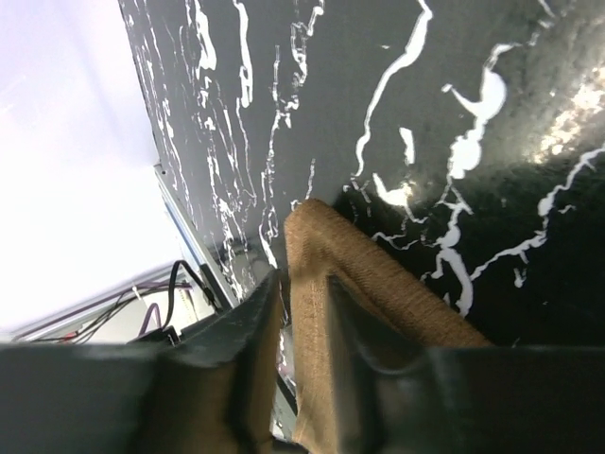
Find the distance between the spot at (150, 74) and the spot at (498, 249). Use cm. Approx. 38.7 cm.
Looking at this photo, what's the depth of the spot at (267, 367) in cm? Approx. 11.3 cm.
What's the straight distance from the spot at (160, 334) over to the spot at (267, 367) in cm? Approx. 37.8 cm.
